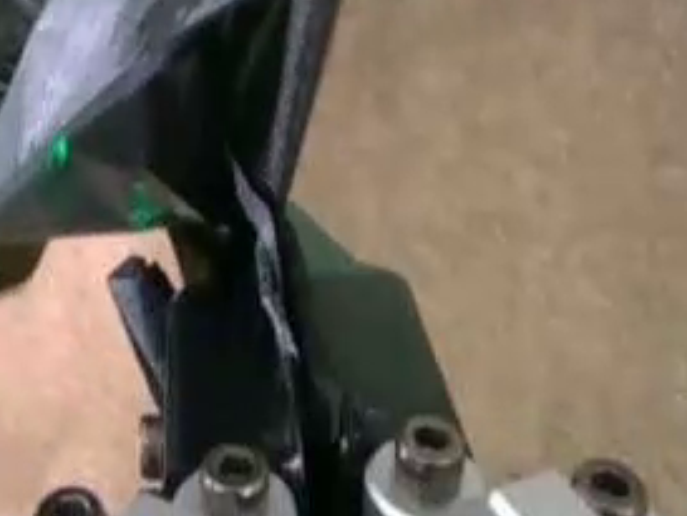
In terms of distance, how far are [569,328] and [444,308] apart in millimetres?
63

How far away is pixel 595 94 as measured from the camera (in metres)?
0.443

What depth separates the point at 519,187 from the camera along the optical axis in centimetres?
45.0

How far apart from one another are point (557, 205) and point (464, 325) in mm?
65

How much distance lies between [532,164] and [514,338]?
68 mm

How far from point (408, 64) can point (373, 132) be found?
35mm

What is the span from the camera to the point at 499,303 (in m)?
0.445

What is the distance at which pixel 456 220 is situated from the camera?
0.461m

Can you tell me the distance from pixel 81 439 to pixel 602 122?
0.362 metres

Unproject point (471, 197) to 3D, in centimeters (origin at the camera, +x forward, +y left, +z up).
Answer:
(46.0, -6.6, 2.4)

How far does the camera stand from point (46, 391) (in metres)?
0.575

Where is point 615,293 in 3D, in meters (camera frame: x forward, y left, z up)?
(0.423, -0.127, -0.012)

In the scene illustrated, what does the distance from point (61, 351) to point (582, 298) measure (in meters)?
0.351

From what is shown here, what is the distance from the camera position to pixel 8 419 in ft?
1.923

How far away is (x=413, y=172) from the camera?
1.563 feet

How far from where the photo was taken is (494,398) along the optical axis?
0.437 metres

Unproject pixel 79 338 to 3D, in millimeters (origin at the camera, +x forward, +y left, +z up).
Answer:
(567, 189, -44)

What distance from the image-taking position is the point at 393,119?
0.486 m
